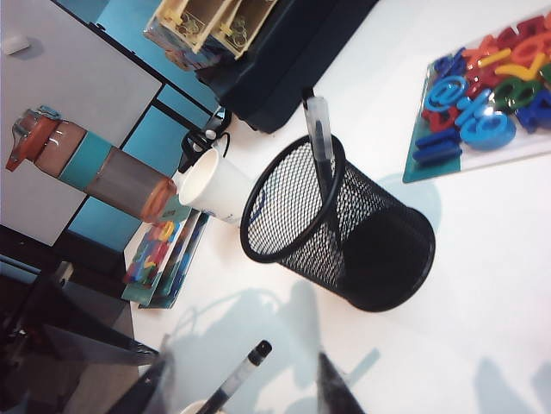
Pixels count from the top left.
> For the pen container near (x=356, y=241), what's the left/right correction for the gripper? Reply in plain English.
Should be 5.2 cm right.
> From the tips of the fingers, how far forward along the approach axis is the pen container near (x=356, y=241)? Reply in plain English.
12.6 cm more.
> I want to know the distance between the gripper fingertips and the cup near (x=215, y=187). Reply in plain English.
32.1 cm in a straight line.
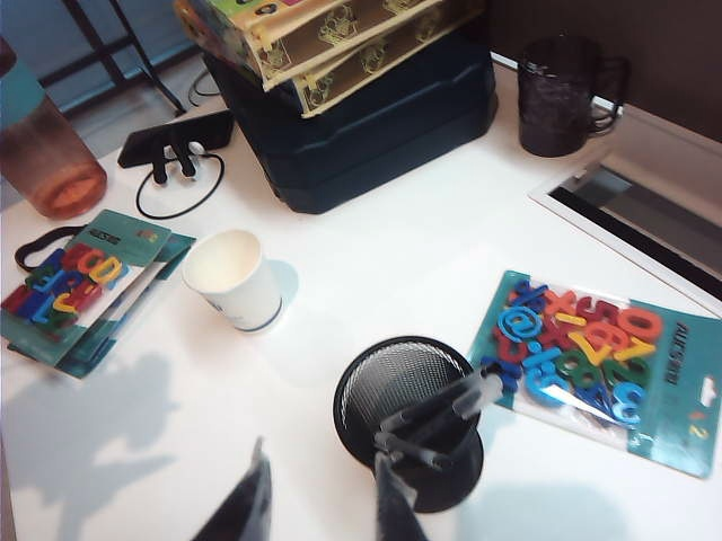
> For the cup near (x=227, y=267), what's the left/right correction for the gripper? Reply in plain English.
Should be 13.0 cm left.
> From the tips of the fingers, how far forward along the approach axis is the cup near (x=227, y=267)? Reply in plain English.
34.7 cm more.
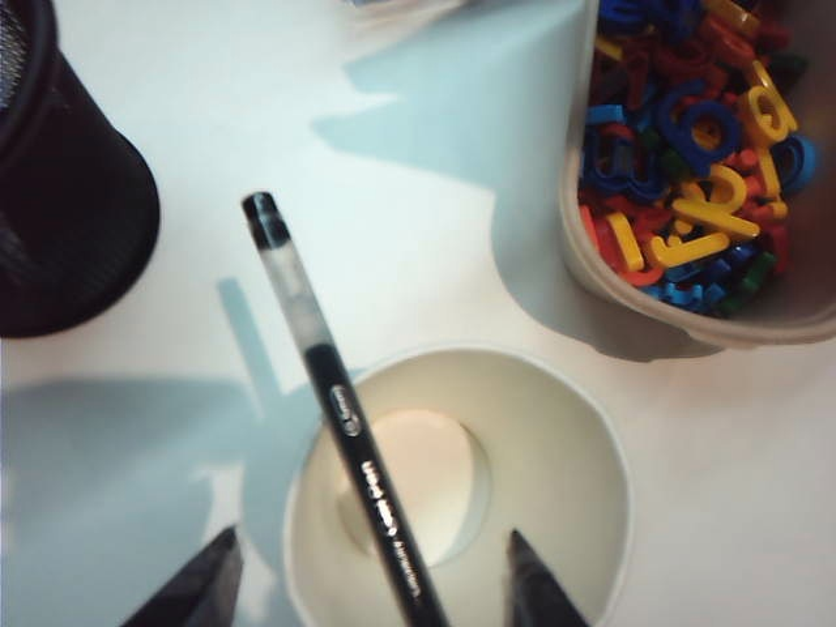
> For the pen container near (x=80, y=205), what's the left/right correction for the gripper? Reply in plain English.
Should be 8.8 cm left.
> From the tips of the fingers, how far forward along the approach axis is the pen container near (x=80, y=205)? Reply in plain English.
9.4 cm more.
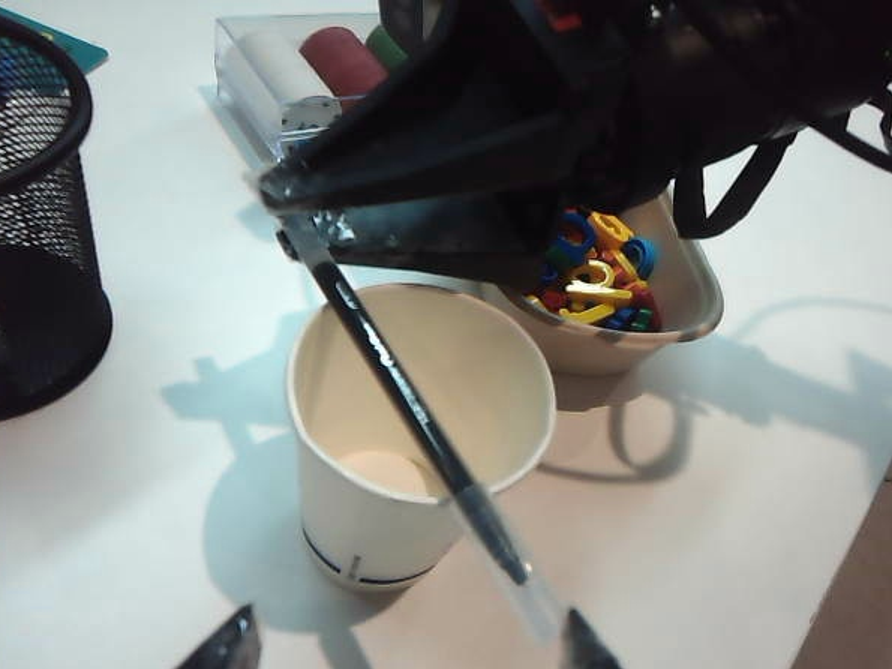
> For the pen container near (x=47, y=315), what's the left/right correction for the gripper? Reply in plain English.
Should be 13.5 cm left.
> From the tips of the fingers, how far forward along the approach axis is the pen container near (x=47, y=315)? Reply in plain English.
14.1 cm more.
